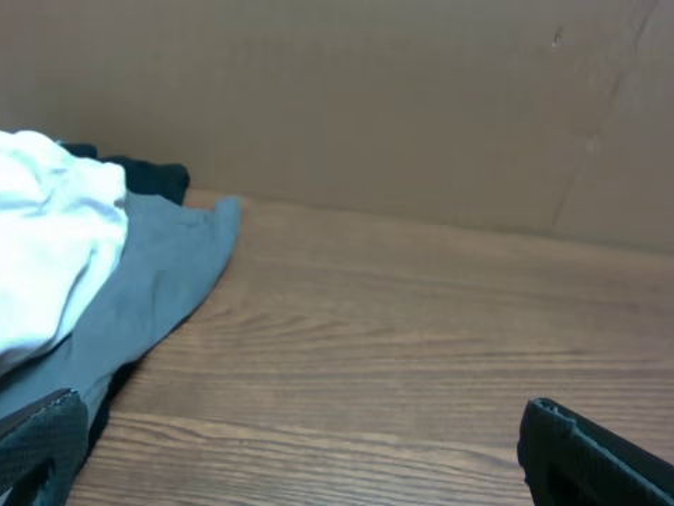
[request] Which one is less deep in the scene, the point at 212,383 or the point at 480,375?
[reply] point at 212,383
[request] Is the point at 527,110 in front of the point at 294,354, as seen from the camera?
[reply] No.
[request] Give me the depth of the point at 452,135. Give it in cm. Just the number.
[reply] 59.0
